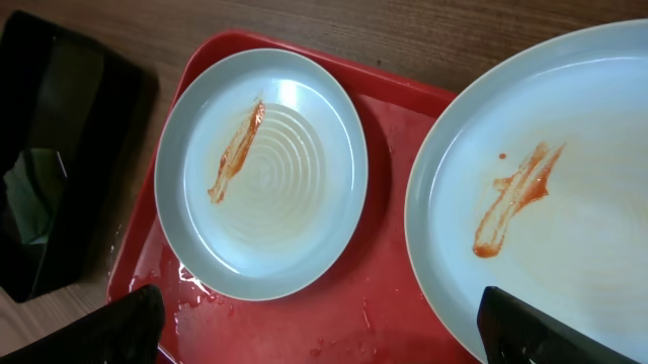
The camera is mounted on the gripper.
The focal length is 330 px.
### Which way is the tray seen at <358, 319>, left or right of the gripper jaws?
right

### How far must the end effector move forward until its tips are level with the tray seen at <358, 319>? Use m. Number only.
0.092

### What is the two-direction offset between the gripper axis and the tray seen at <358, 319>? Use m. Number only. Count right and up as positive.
(0.025, -0.107)

